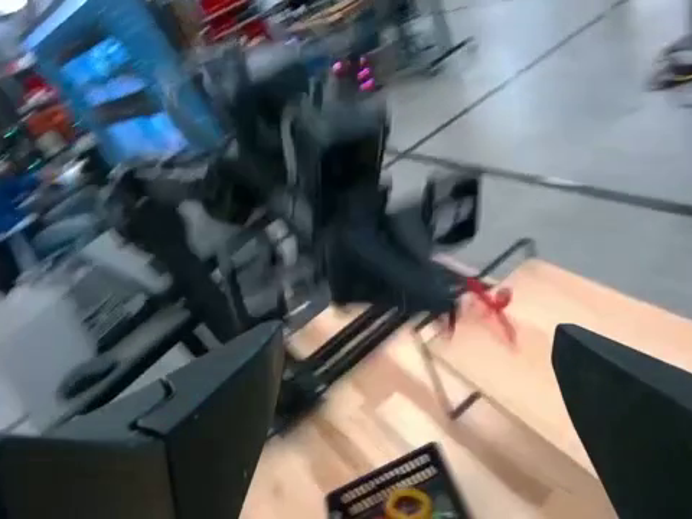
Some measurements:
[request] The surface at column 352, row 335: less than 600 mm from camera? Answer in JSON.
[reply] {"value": false}
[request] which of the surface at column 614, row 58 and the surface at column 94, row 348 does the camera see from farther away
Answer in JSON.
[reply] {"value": "surface at column 614, row 58"}
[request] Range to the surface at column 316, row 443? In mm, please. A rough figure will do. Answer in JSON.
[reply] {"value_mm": 713}
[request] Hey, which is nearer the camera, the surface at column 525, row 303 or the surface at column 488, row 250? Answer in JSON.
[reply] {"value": "surface at column 525, row 303"}
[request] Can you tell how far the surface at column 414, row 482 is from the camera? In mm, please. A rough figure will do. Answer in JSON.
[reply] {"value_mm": 577}
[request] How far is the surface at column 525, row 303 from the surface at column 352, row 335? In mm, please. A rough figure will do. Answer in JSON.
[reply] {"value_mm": 370}
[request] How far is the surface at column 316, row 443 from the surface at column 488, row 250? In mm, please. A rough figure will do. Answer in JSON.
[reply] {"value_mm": 1749}
